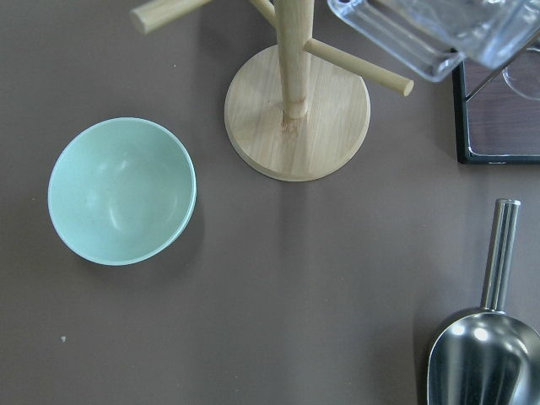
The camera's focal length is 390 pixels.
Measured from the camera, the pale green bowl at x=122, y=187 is 0.393 metres away.
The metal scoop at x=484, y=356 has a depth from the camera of 0.336 metres.
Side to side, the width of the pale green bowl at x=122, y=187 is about 0.135 metres.
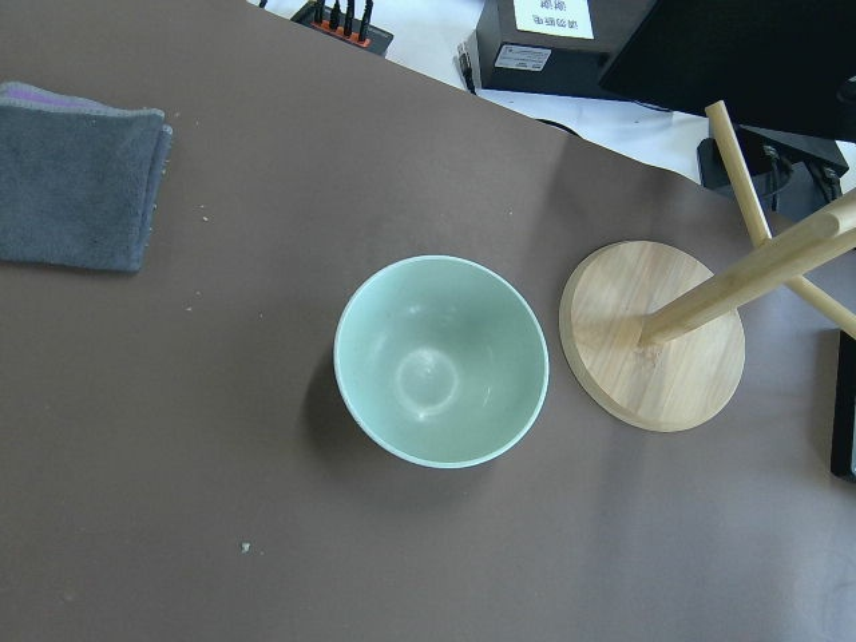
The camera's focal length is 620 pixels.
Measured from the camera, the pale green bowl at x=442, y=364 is 0.423 metres away.
